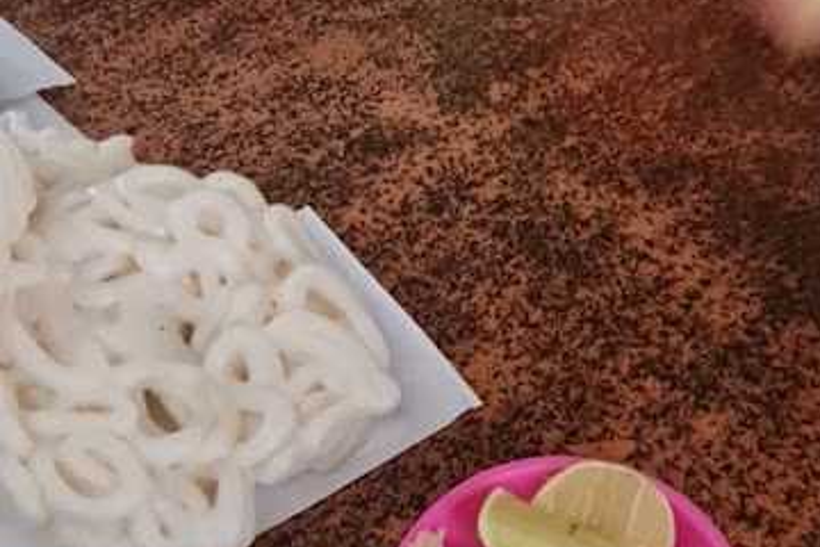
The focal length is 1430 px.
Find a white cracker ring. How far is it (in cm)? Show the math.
Position in the image: (185, 411)
Edges: (121, 368), (228, 454)
Span in pixels = √((228 - 121)² + (454 - 368)²) = 137 px
Physical span ≈ 3.7 cm
Depth = focal length · physical span / span in pixels = 1430 · 3.7 / 137 = 38.6 cm
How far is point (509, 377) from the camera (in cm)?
42.5
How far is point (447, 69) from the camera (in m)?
0.533
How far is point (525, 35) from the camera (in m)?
0.552
